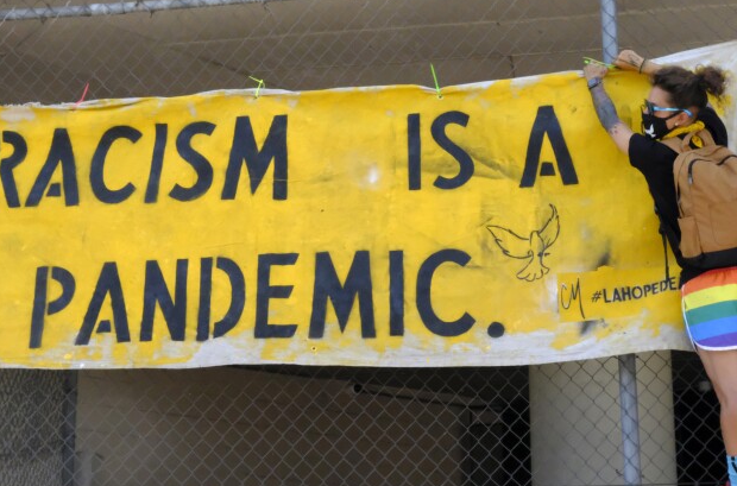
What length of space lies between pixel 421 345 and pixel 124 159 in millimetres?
1579

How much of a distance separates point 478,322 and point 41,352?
1.88 meters

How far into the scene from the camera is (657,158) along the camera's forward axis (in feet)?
15.1

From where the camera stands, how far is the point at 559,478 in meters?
7.09

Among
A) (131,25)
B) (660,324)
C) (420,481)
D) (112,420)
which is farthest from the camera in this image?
(420,481)

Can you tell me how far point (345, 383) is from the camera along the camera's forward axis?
1163 cm

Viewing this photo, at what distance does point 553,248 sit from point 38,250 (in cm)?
224

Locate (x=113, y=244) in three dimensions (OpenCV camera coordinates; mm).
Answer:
(-1114, 5, 5181)

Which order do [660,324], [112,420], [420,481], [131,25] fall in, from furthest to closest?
1. [420,481]
2. [112,420]
3. [131,25]
4. [660,324]

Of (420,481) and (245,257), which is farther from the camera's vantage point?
(420,481)

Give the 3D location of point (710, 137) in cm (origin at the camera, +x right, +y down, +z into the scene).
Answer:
(135, -42, 474)

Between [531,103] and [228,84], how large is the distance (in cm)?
258

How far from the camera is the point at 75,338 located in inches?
201

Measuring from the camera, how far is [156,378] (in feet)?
28.1

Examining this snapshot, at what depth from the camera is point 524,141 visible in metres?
5.04

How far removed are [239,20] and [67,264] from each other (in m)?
1.60

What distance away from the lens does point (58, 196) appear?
17.3ft

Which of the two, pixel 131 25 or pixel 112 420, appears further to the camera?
pixel 112 420

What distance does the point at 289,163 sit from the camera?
5.19m

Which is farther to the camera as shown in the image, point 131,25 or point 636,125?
point 131,25

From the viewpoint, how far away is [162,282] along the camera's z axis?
16.8 ft

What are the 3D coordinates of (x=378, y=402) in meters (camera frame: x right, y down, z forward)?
(0.10, 1.64, 12.29)

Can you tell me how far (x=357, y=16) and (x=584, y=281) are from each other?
194cm
